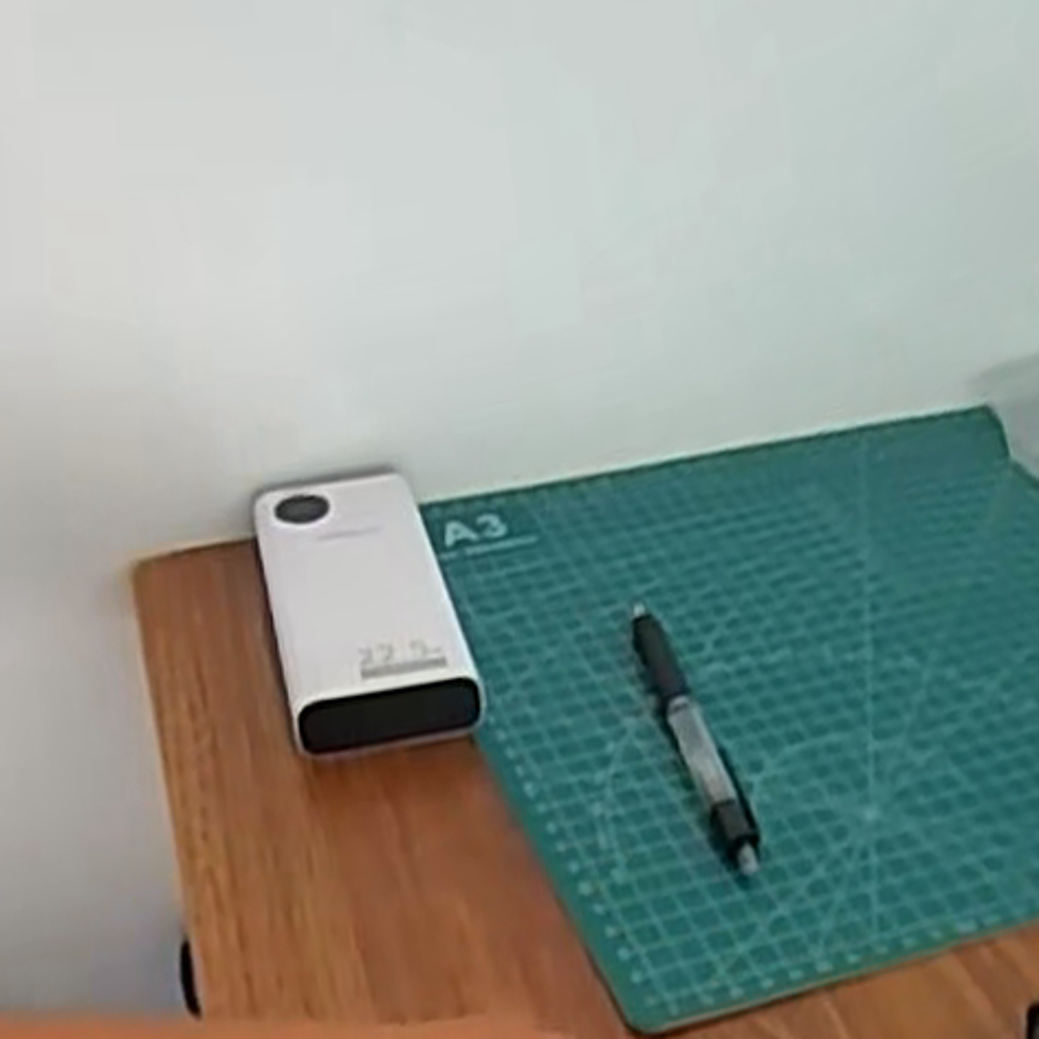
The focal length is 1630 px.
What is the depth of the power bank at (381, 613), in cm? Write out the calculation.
Edge pixels: (338, 477), (391, 747)
Physical size parallel to the image plane ≈ 10.6 cm
Size in the image = √((391 - 338)² + (747 - 477)²) = 275 px
Distance = focal length · physical size / size in the image = 1630 · 10.6 / 275 = 62.8 cm
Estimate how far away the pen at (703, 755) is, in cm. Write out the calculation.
Edge pixels: (633, 607), (754, 873)
Physical size parallel to the image plane ≈ 10.5 cm
Size in the image = √((754 - 633)² + (873 - 607)²) = 292 px
Distance = focal length · physical size / size in the image = 1630 · 10.5 / 292 = 58.6 cm
